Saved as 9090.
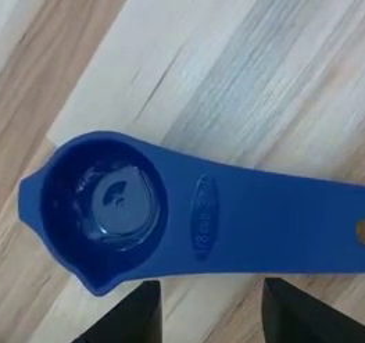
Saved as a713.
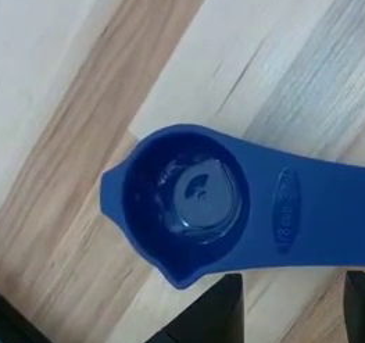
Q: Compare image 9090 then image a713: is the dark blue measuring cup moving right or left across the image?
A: right
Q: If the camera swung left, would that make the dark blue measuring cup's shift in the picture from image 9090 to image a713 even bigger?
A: yes
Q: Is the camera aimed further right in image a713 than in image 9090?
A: no
